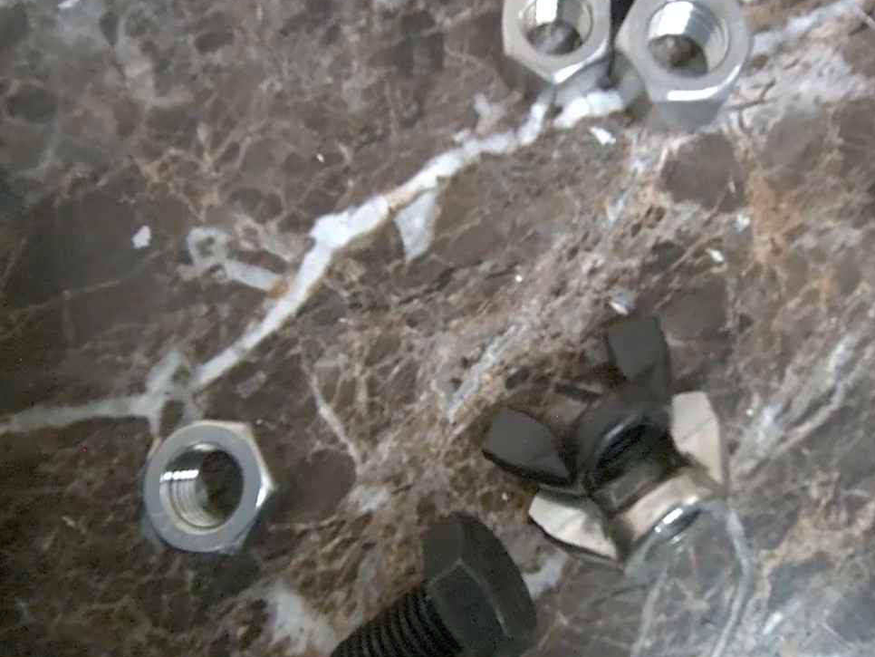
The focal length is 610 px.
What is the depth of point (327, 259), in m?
0.122
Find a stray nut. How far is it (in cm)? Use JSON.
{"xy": [554, 4], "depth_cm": 12.3}
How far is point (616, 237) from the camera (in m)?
0.123
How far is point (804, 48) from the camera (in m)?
0.128
